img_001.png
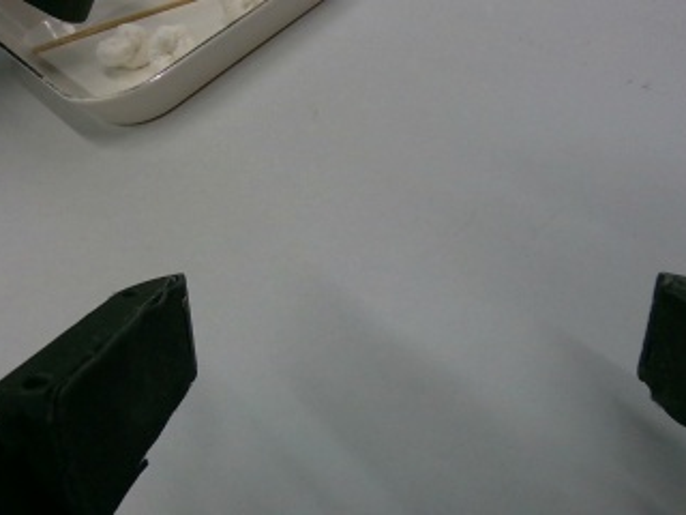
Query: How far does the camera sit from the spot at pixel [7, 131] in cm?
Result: 21 cm
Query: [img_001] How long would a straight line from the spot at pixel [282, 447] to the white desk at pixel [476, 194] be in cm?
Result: 9 cm
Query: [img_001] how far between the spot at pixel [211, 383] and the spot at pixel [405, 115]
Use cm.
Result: 11 cm
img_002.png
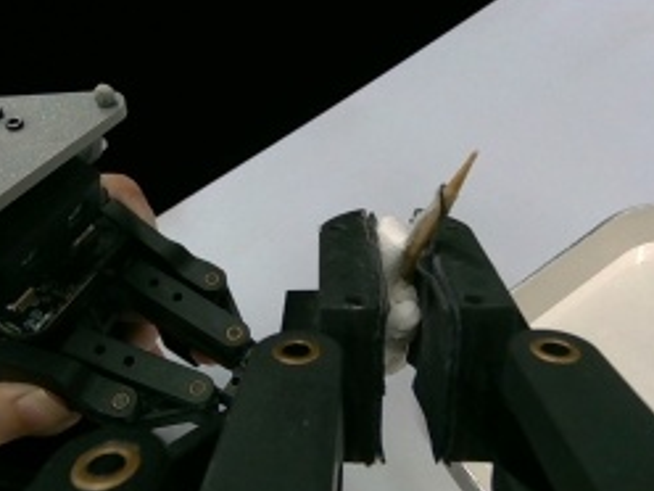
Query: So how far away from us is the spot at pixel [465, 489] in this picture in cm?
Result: 22 cm
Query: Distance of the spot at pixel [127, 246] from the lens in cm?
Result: 18 cm
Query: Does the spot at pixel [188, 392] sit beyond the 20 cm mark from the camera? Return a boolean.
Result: false
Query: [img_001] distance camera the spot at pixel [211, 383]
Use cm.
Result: 13 cm
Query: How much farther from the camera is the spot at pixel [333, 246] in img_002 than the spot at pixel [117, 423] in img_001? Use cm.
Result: 3 cm
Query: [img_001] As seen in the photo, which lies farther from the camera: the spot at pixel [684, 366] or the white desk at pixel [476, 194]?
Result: the white desk at pixel [476, 194]
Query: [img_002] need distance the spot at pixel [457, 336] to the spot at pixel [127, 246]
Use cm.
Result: 13 cm
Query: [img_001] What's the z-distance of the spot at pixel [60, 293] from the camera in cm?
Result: 15 cm
